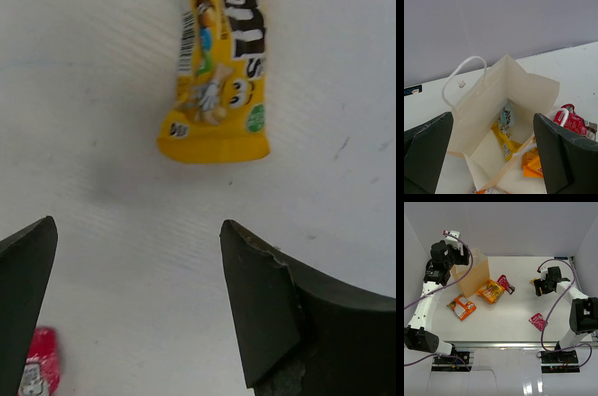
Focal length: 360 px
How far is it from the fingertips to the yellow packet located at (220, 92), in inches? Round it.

About 3 inches.

